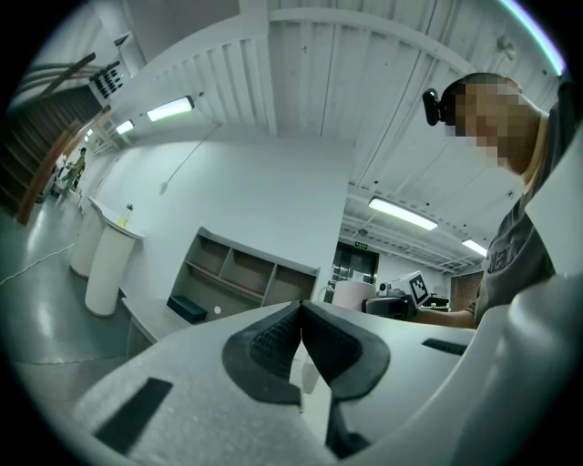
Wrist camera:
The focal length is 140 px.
Q1. Give me the range from the camera to the spot at (184, 314).
(A) 647 mm
(B) 989 mm
A1. A

Q2. In this picture, how far from the camera is the spot at (398, 194)?
(A) 6017 mm
(B) 3349 mm
(C) 1864 mm
(D) 10810 mm
A2. C

Q3. How much further from the camera does the spot at (320, 127) appear to be than the spot at (215, 191)?
(A) 239 mm
(B) 154 mm
A3. A

Q4. Please determine how far apart the spot at (226, 182) and the spot at (259, 209) are.
(A) 730 mm
(B) 491 mm
(C) 331 mm
A4. B

Q5. At what distance from the camera does the spot at (259, 209) appear?
(A) 1095 mm
(B) 2366 mm
A5. A

Q6. From where this photo was taken, how far away is the spot at (275, 184)?
(A) 5590 mm
(B) 1193 mm
(C) 3341 mm
(D) 1997 mm
A6. B

